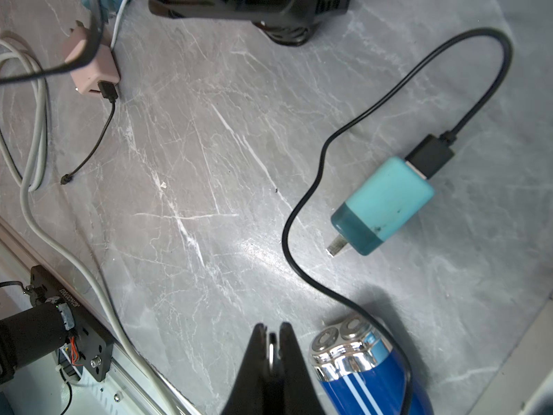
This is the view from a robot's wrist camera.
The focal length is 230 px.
Estimate depth: the spot at pixel (149,335). In inches, please. Tell me briefly.
Answer:
The camera is 10.6 in from the spot at pixel (149,335).
What's the length of the vector from the spot at pixel (501,278) to the spot at pixel (7,166)? In inches, please. Tell me briefly.
Answer:
Somewhere around 25.2 in.
What is the distance between the camera and the spot at pixel (7,166)? In inches, please. Tell me briefly.
Answer:
15.1 in from the camera.
Does the camera see the spot at pixel (501,278) from a shorter distance than the spot at pixel (69,307)? (yes/no)
Answer:
yes
Between the spot at pixel (149,335) and the spot at pixel (216,126), what's the distance? In inches, please. Tell me briefly.
Answer:
Straight line: 9.2 in.
From where this photo was taken, how far away is the spot at pixel (216,126)? In inches, please. Tell me briefly.
Answer:
About 7.8 in.
From where the camera stands, is the spot at pixel (215,185) or the spot at pixel (91,336) closer? Tell me briefly.
Answer:
the spot at pixel (215,185)
